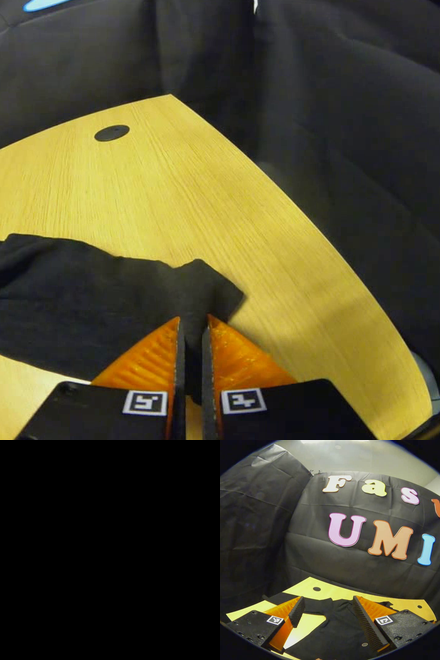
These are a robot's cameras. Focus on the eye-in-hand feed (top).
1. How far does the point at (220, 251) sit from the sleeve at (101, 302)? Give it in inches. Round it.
Looks like 4 in.
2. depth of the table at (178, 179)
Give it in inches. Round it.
Roughly 10 in from the viewpoint.
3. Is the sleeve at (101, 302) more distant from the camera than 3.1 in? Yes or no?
yes
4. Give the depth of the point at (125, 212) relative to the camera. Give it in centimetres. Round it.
Somewhere near 23 cm.
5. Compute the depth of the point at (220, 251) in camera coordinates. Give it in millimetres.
It's roughly 198 mm from the lens.
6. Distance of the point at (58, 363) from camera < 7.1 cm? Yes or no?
no
